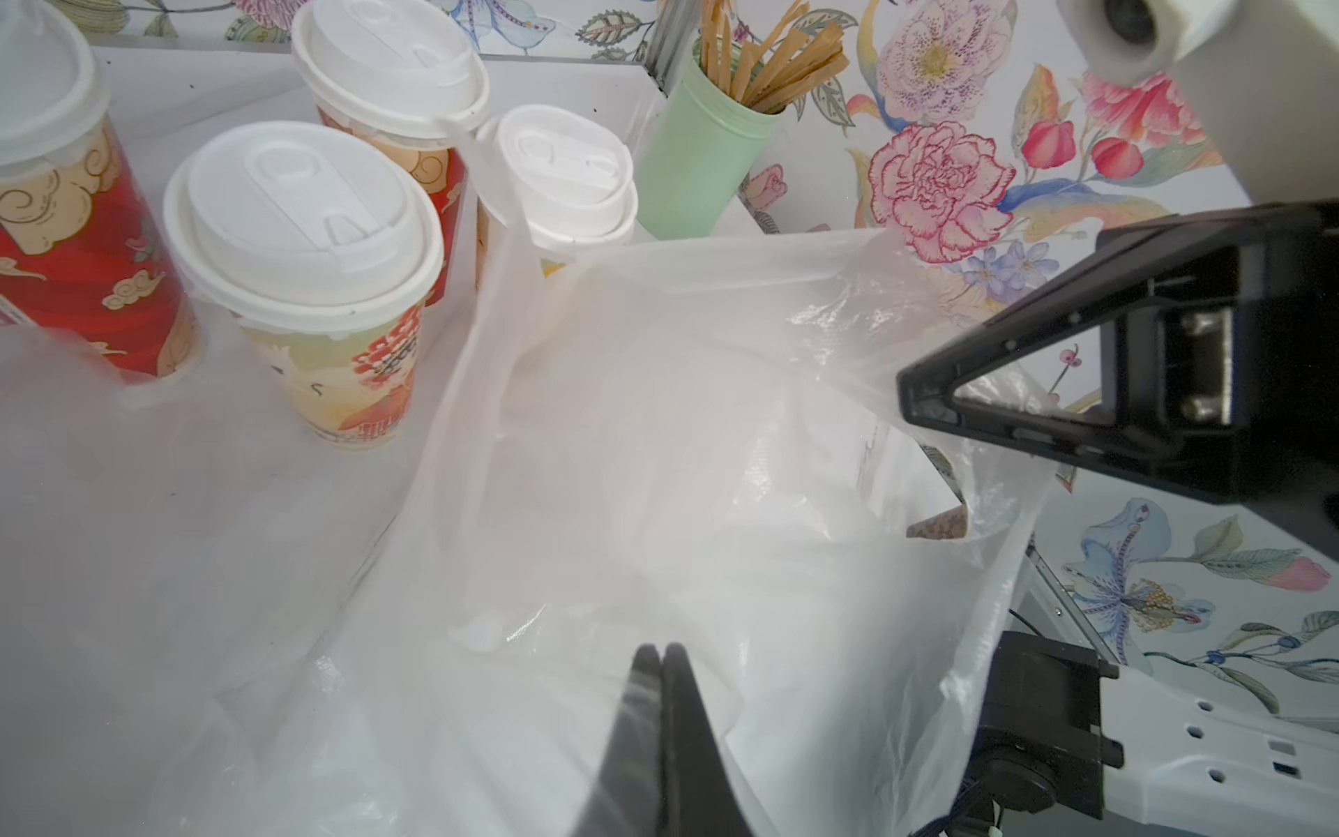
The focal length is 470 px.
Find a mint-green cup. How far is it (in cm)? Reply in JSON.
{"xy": [708, 141], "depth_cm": 42.5}
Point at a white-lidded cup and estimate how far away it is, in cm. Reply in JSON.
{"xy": [304, 234], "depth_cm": 17.1}
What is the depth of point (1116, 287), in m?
0.115
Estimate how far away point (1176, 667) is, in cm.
51.1
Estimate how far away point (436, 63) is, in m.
0.234
